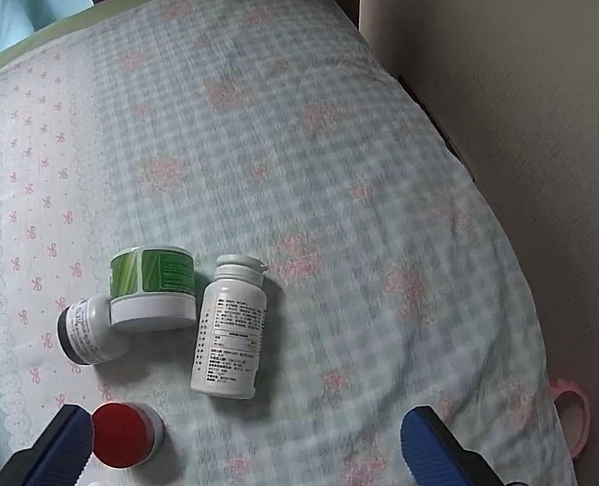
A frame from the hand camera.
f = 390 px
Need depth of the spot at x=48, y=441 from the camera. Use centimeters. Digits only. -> 7.5
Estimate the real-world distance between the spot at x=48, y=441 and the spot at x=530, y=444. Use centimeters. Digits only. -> 36.6
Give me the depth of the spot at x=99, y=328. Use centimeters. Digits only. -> 26.4
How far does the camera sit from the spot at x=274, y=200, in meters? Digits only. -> 0.358
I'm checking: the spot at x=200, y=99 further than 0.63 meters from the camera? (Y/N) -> N
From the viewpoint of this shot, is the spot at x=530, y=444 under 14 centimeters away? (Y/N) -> N
